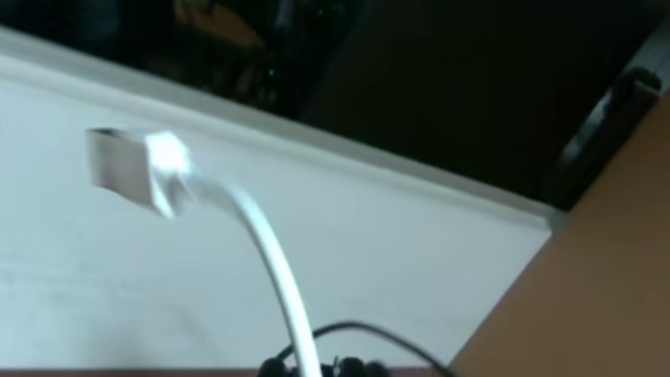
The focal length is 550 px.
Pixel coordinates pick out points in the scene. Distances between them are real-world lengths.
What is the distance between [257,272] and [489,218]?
0.403m

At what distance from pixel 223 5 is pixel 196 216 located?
9.58 inches

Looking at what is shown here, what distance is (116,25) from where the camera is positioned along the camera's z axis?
57.1 cm

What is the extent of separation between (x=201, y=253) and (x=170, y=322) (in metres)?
0.115

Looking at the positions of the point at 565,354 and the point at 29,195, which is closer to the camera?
the point at 29,195

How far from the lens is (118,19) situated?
0.570 m

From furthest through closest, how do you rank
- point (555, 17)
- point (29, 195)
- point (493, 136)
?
point (493, 136) → point (555, 17) → point (29, 195)

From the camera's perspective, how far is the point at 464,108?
0.866 m

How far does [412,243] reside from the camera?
32.97 inches

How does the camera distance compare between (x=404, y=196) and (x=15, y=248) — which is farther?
(x=404, y=196)

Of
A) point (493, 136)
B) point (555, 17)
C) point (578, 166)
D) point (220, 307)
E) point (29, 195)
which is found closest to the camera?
point (29, 195)

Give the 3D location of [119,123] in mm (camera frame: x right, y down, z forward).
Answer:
(-205, -62, 509)

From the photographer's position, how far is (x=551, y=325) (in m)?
0.982

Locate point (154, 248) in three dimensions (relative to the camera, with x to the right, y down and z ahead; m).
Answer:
(-0.207, 0.069, 0.614)

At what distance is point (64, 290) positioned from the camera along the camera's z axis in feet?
1.931

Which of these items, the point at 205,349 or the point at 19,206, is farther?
the point at 205,349

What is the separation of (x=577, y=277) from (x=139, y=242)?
0.744 metres

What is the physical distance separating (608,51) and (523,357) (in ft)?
1.840

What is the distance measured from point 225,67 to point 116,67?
0.160 m

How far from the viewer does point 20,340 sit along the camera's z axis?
59.9 cm

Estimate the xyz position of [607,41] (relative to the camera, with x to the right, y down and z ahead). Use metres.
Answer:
(0.451, -0.245, 0.922)

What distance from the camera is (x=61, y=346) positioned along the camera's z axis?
24.91 inches

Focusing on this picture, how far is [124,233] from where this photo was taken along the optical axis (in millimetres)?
584
